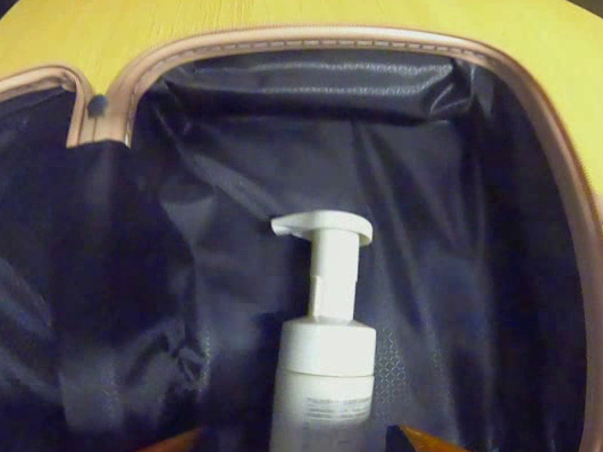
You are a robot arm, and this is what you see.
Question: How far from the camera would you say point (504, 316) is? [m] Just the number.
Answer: 0.19

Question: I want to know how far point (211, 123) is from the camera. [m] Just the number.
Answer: 0.20

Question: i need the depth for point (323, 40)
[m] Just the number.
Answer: 0.17

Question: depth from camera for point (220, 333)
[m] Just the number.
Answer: 0.18

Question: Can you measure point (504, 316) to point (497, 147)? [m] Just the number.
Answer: 0.12

